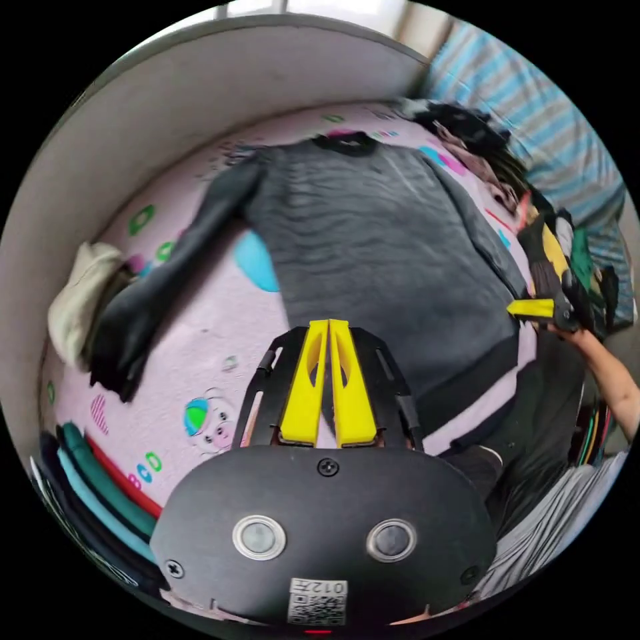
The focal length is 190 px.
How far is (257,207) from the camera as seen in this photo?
29.6cm

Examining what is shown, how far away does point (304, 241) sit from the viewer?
0.303m

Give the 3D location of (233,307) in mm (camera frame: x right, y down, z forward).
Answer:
(-145, -31, 282)

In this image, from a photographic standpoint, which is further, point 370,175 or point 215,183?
point 370,175

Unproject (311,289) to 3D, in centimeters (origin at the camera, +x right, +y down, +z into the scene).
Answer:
(-1.7, -5.7, 28.9)

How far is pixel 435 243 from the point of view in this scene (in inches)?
13.23

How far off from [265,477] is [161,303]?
1.106ft

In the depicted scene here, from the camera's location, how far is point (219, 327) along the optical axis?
27.4 centimetres

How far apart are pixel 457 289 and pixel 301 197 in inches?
14.43

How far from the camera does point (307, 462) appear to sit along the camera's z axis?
0.048 meters

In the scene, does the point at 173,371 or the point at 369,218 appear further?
the point at 369,218

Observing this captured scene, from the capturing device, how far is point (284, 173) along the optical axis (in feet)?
1.087

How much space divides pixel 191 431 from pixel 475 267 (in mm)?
660

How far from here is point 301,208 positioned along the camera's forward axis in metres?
0.315

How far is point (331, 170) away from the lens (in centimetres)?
35.0

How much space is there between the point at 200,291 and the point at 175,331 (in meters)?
0.084

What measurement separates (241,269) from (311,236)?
0.441ft

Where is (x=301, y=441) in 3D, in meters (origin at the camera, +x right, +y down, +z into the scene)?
(-0.008, 0.042, 0.061)

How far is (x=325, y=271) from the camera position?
295 mm

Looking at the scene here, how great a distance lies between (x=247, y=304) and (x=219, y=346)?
0.262ft

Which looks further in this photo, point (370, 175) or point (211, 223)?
point (370, 175)
